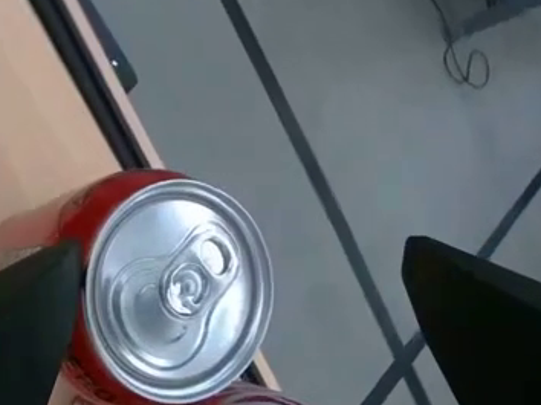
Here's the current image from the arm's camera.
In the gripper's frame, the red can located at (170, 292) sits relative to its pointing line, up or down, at 16 millimetres down.
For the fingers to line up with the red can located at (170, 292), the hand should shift 18 millimetres left.
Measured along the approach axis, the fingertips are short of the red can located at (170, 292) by 8 millimetres.
